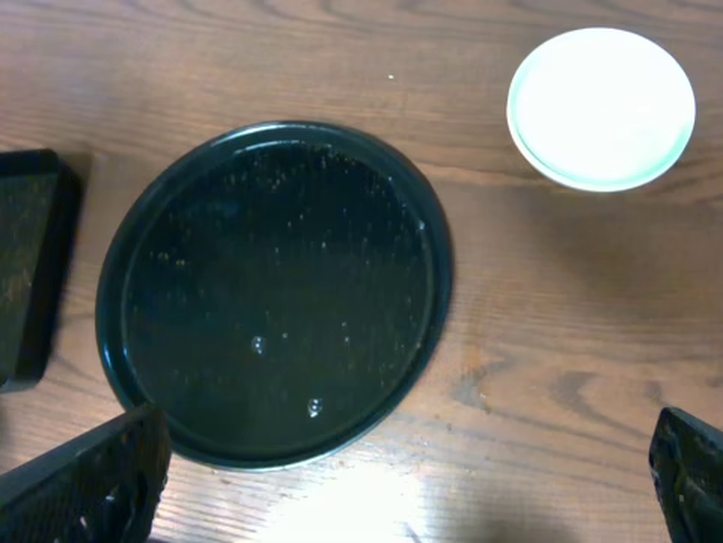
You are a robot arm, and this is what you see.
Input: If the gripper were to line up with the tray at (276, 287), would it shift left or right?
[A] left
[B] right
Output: A
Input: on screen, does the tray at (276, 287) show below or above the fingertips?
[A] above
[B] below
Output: A
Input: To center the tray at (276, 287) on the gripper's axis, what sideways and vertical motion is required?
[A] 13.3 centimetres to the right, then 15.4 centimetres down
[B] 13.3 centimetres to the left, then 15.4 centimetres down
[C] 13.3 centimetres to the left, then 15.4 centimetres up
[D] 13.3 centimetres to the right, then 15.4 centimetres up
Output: B
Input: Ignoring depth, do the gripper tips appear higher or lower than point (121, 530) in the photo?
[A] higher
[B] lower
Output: A
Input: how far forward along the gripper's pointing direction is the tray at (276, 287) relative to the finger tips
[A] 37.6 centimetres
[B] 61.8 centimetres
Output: A
